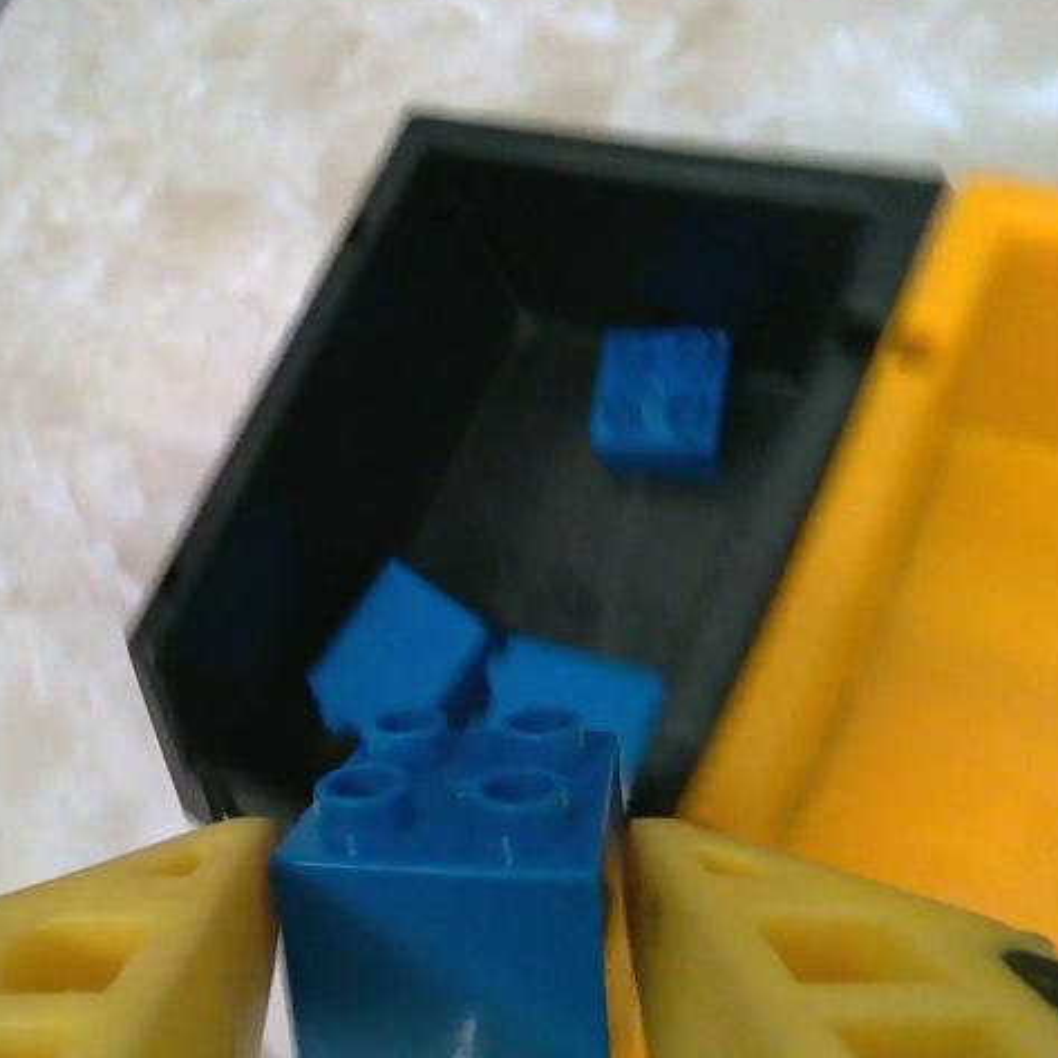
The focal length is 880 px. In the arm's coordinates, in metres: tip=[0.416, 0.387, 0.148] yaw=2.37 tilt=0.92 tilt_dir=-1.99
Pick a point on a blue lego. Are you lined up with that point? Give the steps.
Blue lego: at (448, 913)
Spot straight below the gripper: (453, 863)
Offset right in the picture: about 0.003 m
Offset up in the picture: about -0.004 m
Picture right, in the arm's axes = (cos(yaw), sin(yaw)) = (cos(2.37), sin(2.37)) = (-0.717, 0.697)
Picture up, in the arm's axes = (-sin(yaw), cos(yaw)) = (-0.697, -0.717)
Move = offset right * picture right + offset up * picture up = 0.003 * (-0.717, 0.697) + (-0.004) * (-0.697, -0.717) = (0.001, 0.005) m
Goal = tip + move = (0.416, 0.387) + (0.001, 0.005) = (0.417, 0.392) m
Distance to move = sqrt(0.001^2 + 0.005^2) = 0.005 m
Lined up (within 0.02 m)? 0.005 < 0.02, so yes
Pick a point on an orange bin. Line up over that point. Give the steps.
Orange bin: at (985, 656)
Spot straight below the gripper: (453, 863)
Offset right in the picture: about 0.072 m
Offset up in the picture: about 0.045 m
Picture right, in the arm's axes = (cos(yaw), sin(yaw)) = (cos(2.37), sin(2.37)) = (-0.717, 0.697)
Picture up, in the arm's axes = (-sin(yaw), cos(yaw)) = (-0.697, -0.717)
Move = offset right * picture right + offset up * picture up = 0.072 * (-0.717, 0.697) + 0.045 * (-0.697, -0.717) = (-0.083, 0.018) m
Goal = tip + move = (0.416, 0.387) + (-0.083, 0.018) = (0.333, 0.405) m
Distance to move = sqrt((-0.083)^2 + 0.018^2) = 0.085 m
Lined up before moving (within 0.02 m)? 0.085 >= 0.02, so no
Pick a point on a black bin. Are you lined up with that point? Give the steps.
Black bin: at (291, 499)
Spot straight below the gripper: (453, 863)
Offset right in the picture: about -0.070 m
Offset up in the picture: about 0.083 m
Picture right, in the arm's axes = (cos(yaw), sin(yaw)) = (cos(2.37), sin(2.37)) = (-0.717, 0.697)
Picture up, in the arm's axes = (-sin(yaw), cos(yaw)) = (-0.697, -0.717)
Move = offset right * picture right + offset up * picture up = -0.070 * (-0.717, 0.697) + 0.083 * (-0.697, -0.717) = (-0.008, -0.108) m
Goal = tip + move = (0.416, 0.387) + (-0.008, -0.108) = (0.408, 0.279) m
Distance to move = sqrt((-0.008)^2 + (-0.108)^2) = 0.108 m
Lined up (within 0.02 m)? 0.108 >= 0.02, so no
